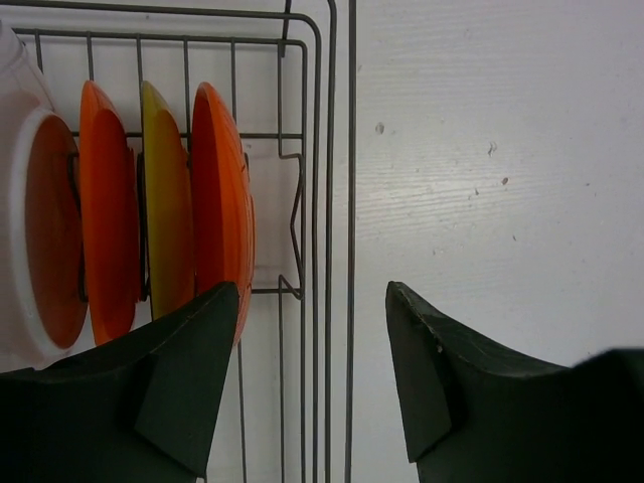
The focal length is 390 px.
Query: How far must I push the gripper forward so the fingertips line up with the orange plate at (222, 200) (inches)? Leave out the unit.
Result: 1.4
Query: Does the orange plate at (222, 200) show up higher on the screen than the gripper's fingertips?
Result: yes
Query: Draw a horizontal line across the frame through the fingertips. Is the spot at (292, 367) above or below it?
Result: below
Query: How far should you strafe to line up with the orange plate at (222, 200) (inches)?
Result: left 1.4
